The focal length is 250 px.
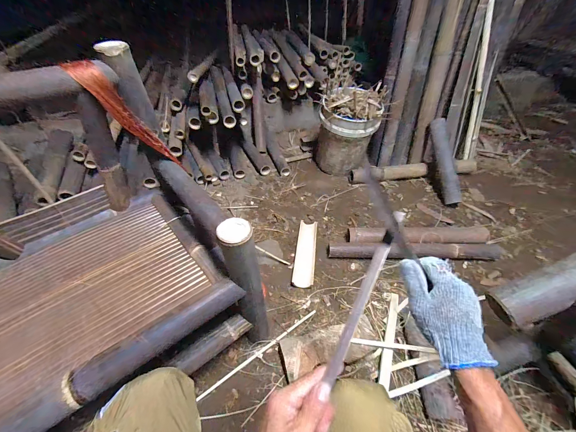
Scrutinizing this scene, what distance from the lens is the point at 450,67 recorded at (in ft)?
4.20

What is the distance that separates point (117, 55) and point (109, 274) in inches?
19.83

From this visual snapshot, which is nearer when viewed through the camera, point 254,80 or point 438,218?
point 438,218

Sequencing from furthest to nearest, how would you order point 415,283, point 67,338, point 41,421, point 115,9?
point 115,9 > point 67,338 > point 41,421 > point 415,283

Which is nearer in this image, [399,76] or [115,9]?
[399,76]

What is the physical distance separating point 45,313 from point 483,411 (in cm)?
77.4

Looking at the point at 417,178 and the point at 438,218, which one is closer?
the point at 438,218

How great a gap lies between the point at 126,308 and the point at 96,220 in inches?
13.16

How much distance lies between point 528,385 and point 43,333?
119.5 cm

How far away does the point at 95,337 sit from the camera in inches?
19.64

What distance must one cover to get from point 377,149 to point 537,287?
3.731 feet

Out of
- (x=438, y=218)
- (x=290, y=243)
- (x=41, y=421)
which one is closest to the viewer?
(x=41, y=421)

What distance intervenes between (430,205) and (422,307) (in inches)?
43.53

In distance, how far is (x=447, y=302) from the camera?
1.048ft

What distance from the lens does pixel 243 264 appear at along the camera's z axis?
529 mm

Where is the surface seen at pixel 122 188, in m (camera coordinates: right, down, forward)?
(-0.495, -0.081, 0.756)

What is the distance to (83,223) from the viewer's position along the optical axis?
2.365ft

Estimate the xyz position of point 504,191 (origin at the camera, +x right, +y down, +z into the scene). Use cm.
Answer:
(123.0, -13.6, 143.9)

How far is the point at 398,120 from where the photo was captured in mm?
1299

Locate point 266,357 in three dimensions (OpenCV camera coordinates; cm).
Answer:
(-6.6, 42.6, 76.2)

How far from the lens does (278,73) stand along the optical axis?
5.346 feet

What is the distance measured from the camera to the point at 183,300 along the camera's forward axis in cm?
55.5

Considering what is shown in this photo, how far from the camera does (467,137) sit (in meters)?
1.43
